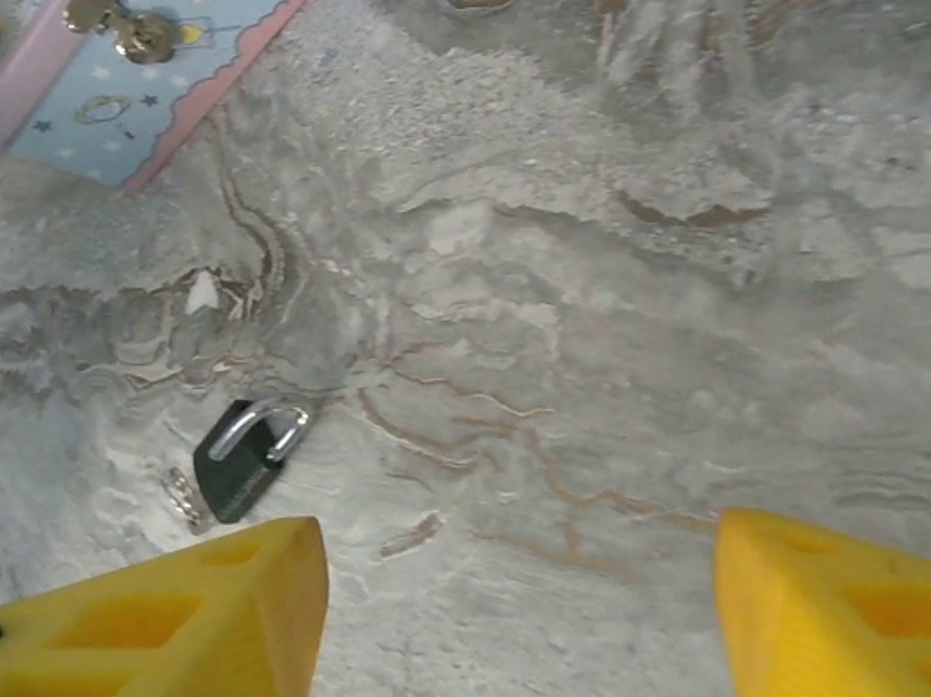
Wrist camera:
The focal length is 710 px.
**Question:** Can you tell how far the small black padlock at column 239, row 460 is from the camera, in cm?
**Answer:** ~23.8 centimetres

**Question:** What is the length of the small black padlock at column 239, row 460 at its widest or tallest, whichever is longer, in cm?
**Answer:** ~4.4 centimetres

